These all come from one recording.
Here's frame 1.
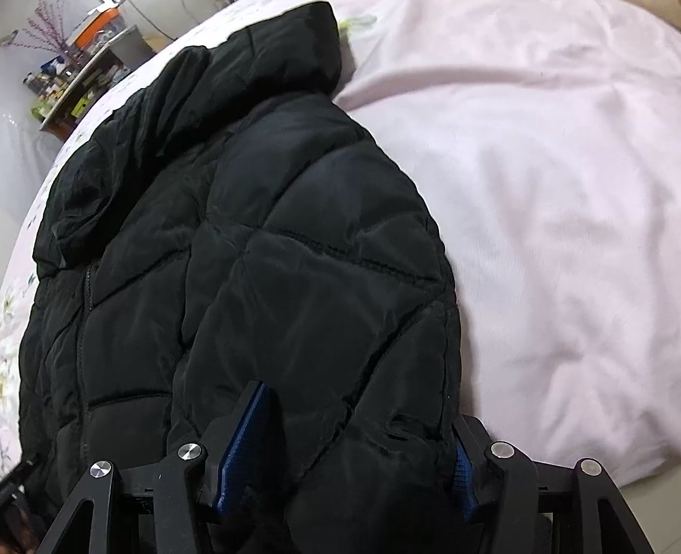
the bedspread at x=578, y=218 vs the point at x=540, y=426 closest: the point at x=540, y=426
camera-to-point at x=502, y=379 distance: 11 centimetres
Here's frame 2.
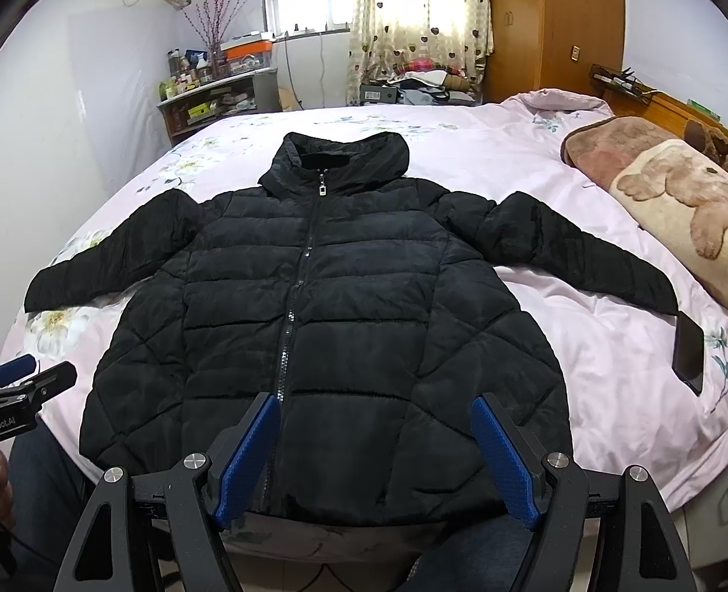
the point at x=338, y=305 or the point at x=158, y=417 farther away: the point at x=338, y=305
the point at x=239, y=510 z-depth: 6 centimetres
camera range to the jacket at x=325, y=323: 30 centimetres
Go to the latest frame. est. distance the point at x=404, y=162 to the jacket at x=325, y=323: 38 centimetres
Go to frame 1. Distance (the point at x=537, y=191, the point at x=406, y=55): 17 centimetres
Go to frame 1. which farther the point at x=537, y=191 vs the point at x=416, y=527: the point at x=537, y=191
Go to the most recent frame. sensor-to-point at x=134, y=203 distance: 59 centimetres
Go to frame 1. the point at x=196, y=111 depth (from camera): 23 centimetres
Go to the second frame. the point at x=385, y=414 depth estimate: 23 centimetres
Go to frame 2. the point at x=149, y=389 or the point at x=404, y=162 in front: the point at x=149, y=389
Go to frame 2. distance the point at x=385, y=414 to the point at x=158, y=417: 21 centimetres
